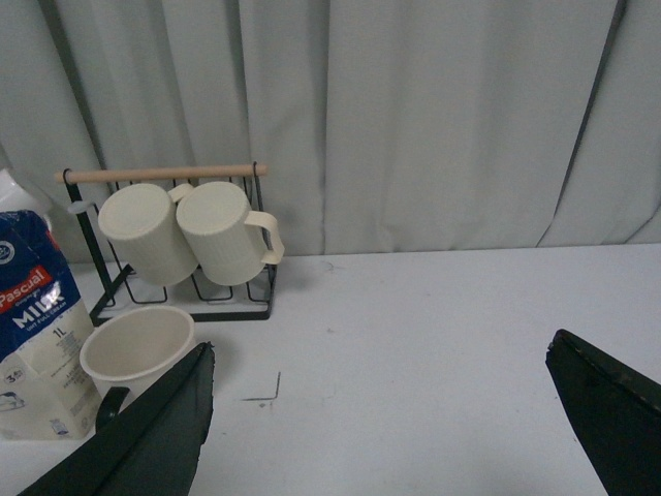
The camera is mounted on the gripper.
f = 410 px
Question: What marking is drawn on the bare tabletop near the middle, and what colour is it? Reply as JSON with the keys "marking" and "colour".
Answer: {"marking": "a corner made of two short lines", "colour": "black"}

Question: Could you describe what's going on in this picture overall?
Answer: A white tabletop stands in front of a pale grey curtain, with most of its right side left empty. On the left are a dark wire rack holding two cream mugs, another pale mug in front of it, and a blue and white carton at the edge of the view. Two dark gripper fingers reach in from the lower corners.

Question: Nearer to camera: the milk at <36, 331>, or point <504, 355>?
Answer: milk at <36, 331>

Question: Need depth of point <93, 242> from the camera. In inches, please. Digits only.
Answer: 19.9

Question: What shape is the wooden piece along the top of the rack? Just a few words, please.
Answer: A long, straight rod

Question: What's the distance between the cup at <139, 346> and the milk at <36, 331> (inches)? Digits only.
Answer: 3.9

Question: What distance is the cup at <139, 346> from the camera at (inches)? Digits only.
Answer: 15.9

